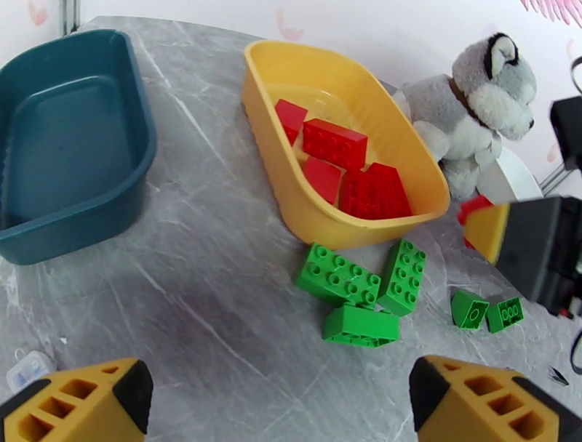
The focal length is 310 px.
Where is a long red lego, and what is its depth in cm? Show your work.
Position in the image: (328, 142)
Edges: (303, 133), (365, 156)
Apparent size = √((365 - 303)² + (156 - 133)²) = 66 px
Real size ≈ 6.2 cm
Distance from the camera = focal length · real size / apparent size = 310 · 6.2 / 66 = 29.1 cm
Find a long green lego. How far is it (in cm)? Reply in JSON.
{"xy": [354, 326], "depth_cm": 19.4}
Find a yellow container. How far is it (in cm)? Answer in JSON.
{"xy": [340, 92], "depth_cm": 36.2}
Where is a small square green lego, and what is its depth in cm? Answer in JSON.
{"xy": [469, 307], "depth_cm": 24.5}
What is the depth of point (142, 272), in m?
0.197
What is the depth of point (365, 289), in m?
0.225
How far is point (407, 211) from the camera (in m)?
0.278
